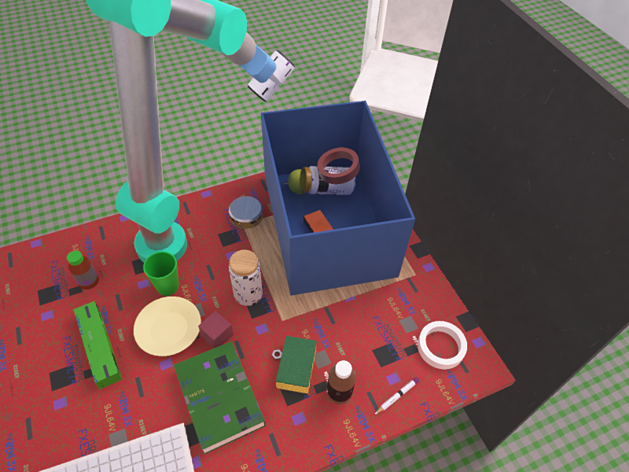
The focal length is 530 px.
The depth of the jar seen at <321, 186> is 1.30 m.
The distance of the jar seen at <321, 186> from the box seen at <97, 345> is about 0.61 m.
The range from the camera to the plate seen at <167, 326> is 1.15 m.
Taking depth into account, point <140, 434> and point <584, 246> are 0.98 m apart.
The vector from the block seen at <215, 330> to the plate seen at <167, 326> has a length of 0.13 m.
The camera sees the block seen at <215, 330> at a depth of 1.10 m.
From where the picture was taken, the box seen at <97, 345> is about 1.09 m away.
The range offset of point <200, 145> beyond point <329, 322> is 1.55 m.
